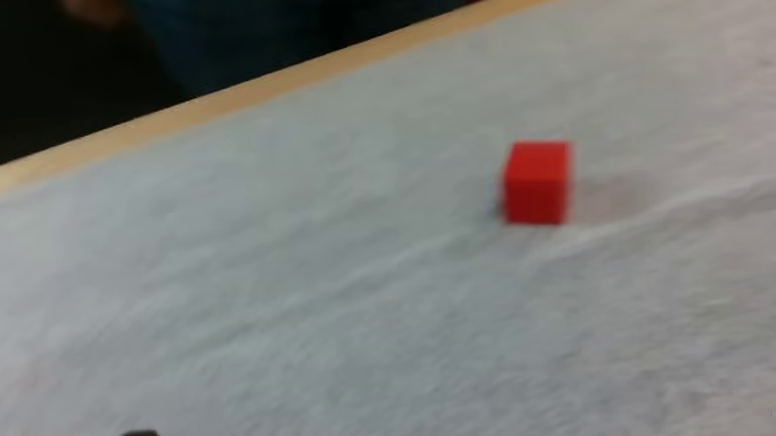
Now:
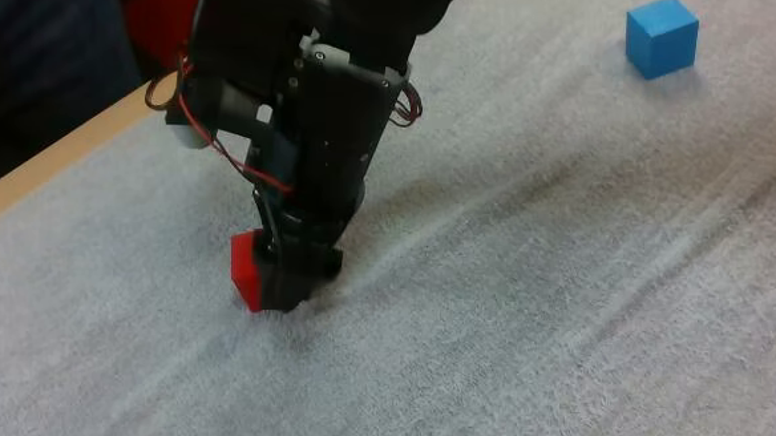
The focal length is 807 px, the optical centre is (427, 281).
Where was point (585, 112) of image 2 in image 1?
out of view
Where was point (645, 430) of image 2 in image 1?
out of view
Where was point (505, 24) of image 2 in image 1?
out of view
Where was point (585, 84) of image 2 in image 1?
out of view
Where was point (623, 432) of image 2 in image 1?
out of view
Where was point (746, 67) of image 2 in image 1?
out of view
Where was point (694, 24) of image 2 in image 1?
out of view
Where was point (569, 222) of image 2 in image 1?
out of view
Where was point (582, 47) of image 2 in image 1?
out of view
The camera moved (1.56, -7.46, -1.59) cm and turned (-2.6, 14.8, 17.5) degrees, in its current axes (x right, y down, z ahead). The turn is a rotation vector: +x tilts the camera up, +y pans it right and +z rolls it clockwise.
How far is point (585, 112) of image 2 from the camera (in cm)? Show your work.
Match in image 1: out of view, so can't triangulate
Estimated depth ≈ 57.8 cm
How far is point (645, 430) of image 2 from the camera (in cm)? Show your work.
Match in image 1: out of view, so can't triangulate
Estimated depth ≈ 43.4 cm
